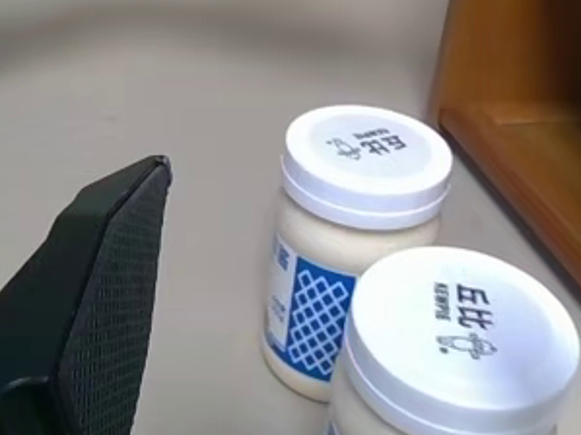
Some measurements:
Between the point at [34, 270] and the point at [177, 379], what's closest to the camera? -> The point at [34, 270]
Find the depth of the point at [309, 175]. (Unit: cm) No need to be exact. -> 21 cm
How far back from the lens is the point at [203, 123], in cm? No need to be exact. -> 38 cm
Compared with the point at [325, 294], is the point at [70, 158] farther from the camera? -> Yes
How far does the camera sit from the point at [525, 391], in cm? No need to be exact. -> 15 cm
